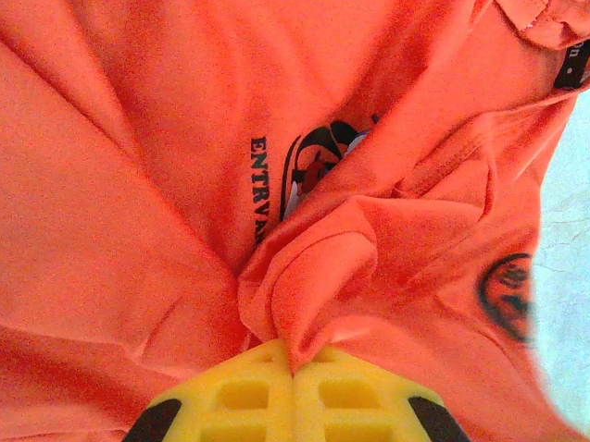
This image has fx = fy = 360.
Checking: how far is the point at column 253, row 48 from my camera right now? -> about 11.1cm
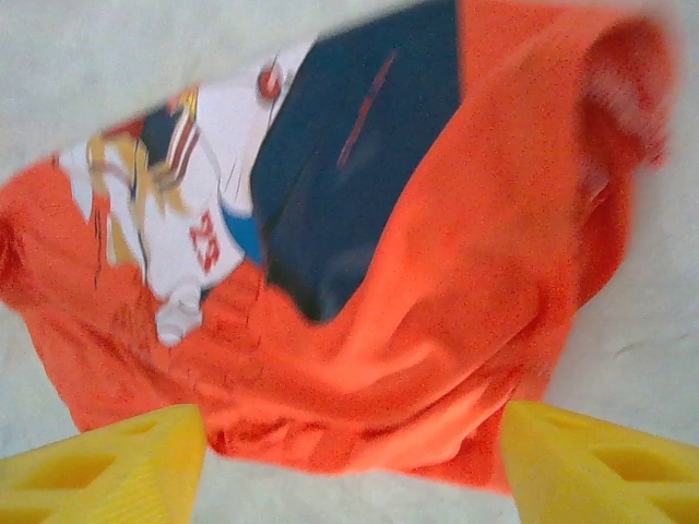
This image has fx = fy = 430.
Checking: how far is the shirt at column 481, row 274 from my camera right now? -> about 17.2cm
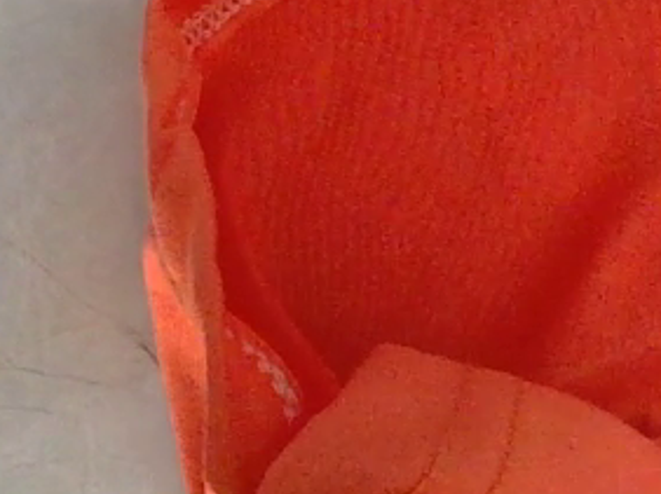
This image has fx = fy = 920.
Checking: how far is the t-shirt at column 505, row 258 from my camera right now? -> about 16.4cm
